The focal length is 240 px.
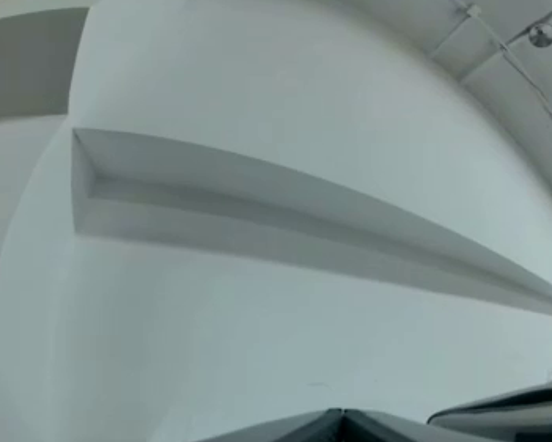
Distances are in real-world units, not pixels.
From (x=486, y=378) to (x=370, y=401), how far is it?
2.083 feet

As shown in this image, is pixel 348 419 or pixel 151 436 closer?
pixel 348 419

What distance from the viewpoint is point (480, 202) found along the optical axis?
0.766 meters

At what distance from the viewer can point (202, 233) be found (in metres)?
0.567

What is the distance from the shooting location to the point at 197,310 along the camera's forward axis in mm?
481

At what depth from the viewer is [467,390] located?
1.668ft

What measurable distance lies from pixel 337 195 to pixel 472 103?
183.1 centimetres

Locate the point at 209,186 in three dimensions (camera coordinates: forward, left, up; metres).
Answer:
(0.600, 0.156, 0.084)

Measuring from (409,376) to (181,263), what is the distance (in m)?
0.674

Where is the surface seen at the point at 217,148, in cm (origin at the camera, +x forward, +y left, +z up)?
(49.2, 11.4, 14.1)

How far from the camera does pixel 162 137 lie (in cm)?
47.3

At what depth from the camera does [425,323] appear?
600mm

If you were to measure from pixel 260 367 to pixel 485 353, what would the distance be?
3.022 ft

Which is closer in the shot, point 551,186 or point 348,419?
point 348,419

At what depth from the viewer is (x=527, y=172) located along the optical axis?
1.486 m

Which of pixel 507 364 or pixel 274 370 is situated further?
pixel 507 364

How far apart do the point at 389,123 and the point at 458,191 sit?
352mm

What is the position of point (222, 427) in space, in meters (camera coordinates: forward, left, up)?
(0.369, 0.136, -0.391)

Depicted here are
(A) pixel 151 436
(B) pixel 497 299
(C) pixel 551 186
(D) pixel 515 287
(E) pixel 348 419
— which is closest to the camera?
(E) pixel 348 419

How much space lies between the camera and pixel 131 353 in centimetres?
41.0

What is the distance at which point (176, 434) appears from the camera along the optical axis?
346 mm

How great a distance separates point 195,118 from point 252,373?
0.536 metres

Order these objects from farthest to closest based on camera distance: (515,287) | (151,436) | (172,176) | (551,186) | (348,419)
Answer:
(551,186) → (515,287) → (172,176) → (151,436) → (348,419)
